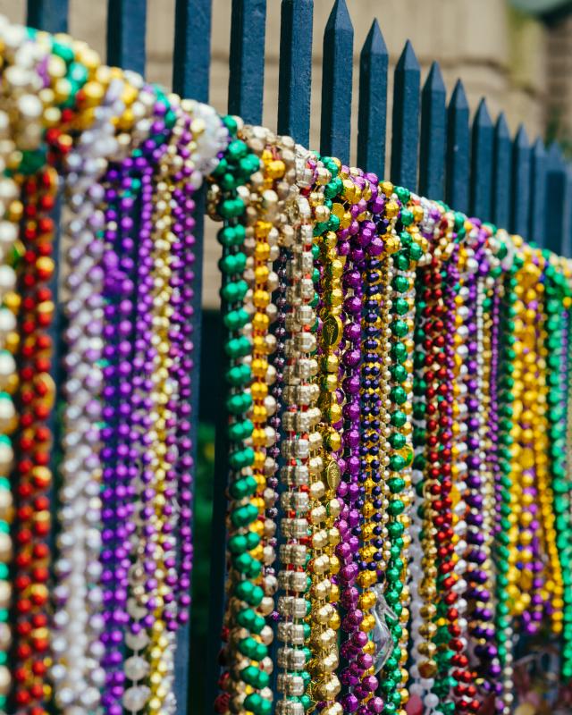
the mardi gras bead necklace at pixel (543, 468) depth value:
1.7 m
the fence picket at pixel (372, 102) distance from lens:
1.4 m
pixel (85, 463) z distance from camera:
1.1 m
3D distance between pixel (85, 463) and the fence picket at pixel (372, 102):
0.5 m
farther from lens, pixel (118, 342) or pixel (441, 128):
pixel (441, 128)
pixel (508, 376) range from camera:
1.6 m
